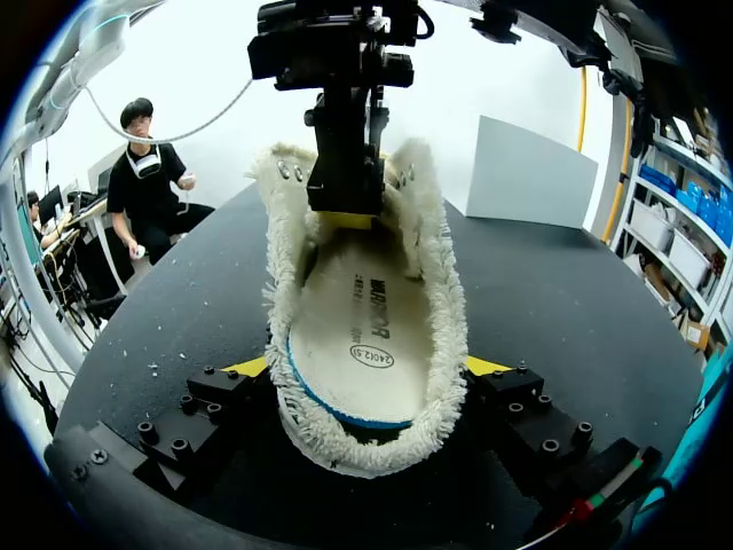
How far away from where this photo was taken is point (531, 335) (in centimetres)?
13.3

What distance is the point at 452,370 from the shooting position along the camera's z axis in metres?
0.067

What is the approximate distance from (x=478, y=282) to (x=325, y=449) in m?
0.173

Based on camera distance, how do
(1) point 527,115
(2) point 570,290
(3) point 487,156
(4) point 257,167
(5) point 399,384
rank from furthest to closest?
(1) point 527,115 → (3) point 487,156 → (2) point 570,290 → (4) point 257,167 → (5) point 399,384

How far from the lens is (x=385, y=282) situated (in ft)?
0.452

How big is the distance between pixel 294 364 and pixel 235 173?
1.730 meters

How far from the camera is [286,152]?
0.385ft

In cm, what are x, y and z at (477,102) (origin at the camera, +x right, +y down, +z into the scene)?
(64.9, -98.6, 105.0)

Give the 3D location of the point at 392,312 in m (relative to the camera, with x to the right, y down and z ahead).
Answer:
(0.013, 0.020, 0.115)

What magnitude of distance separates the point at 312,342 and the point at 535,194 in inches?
14.56

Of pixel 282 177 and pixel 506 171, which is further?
pixel 506 171

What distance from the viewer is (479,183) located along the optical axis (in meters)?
0.278

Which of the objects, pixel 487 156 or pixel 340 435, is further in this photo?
pixel 487 156

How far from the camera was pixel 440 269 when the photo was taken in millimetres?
88

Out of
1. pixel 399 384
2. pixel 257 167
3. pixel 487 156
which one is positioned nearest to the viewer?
pixel 399 384

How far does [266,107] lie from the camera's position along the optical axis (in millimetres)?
1147

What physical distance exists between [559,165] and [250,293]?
0.433m

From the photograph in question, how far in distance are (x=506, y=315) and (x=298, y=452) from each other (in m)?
0.155

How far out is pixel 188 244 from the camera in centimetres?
22.9

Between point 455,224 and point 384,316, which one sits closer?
point 384,316

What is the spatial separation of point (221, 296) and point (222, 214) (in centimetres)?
20.3

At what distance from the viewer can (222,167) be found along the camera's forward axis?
1348 mm

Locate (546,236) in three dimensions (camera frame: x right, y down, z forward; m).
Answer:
(0.261, -0.050, 0.275)
